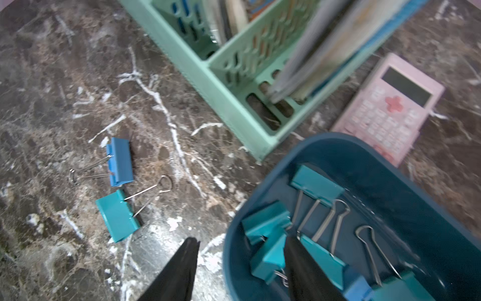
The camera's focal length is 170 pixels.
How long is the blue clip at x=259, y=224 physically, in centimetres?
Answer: Maybe 5.0 centimetres.
